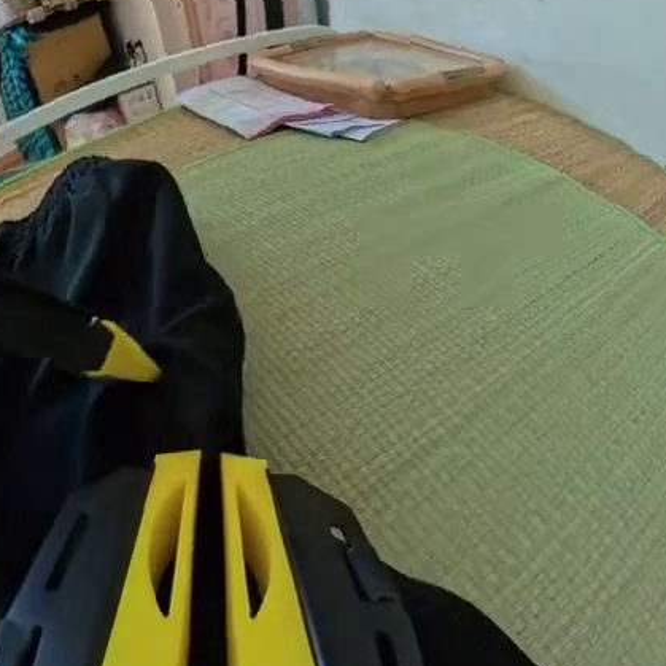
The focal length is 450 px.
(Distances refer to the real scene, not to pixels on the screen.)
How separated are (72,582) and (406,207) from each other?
1.458ft

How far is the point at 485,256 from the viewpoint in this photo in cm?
39.5

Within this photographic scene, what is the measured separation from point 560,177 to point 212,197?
409 mm

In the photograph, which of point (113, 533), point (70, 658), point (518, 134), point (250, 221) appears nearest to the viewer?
point (70, 658)

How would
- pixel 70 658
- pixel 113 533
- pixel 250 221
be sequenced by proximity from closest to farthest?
1. pixel 70 658
2. pixel 113 533
3. pixel 250 221

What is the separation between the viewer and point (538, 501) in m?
0.234

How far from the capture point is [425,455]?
0.255m

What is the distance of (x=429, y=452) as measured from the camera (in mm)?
256

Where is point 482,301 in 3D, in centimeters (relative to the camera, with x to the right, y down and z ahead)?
(11.7, -2.9, 35.3)

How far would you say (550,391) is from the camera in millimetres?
290

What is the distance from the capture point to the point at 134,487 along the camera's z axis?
89mm

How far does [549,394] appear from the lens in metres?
0.288

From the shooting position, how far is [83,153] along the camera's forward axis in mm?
637

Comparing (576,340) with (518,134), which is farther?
(518,134)

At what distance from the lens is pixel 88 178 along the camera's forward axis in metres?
0.360

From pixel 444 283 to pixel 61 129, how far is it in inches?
79.06

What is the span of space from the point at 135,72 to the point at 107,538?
0.853 metres

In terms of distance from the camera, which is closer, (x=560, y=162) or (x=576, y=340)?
(x=576, y=340)

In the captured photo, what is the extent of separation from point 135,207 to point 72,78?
192.5 cm

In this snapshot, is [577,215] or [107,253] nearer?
[107,253]

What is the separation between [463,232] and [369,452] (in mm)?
253

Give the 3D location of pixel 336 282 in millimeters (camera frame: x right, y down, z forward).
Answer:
(3, -41, 367)

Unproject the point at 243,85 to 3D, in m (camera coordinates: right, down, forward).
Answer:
(-0.129, -0.450, 0.752)
